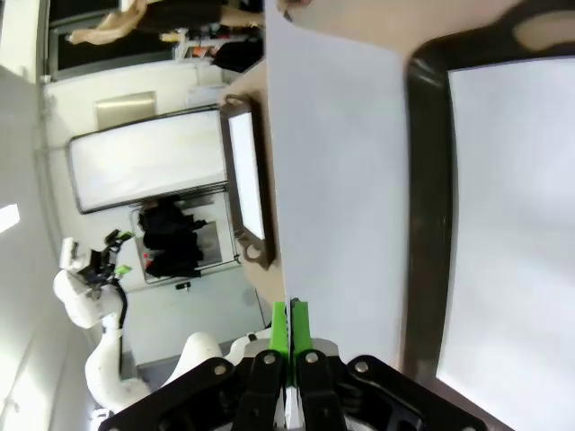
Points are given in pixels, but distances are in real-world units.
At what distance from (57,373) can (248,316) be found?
2947 millimetres

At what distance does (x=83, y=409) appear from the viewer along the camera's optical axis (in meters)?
2.750

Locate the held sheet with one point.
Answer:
(336, 180)

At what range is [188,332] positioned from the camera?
4.565 metres

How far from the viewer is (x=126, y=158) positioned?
3.628 metres

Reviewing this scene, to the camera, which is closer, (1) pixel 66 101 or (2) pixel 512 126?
(2) pixel 512 126

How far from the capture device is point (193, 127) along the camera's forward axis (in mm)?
3802

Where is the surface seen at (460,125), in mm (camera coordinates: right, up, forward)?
(132, 77, 221)

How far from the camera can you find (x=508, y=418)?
20.2 centimetres

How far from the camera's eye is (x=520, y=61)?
156mm

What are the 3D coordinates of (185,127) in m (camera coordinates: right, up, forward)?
(-1.307, 1.191, 3.771)

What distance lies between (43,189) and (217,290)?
285.4cm

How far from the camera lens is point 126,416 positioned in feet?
0.238

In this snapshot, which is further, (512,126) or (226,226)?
(226,226)

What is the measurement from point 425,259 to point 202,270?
176.53 inches

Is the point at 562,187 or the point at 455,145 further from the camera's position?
the point at 455,145

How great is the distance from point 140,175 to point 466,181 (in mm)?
4076

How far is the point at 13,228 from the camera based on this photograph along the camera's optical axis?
239.9cm
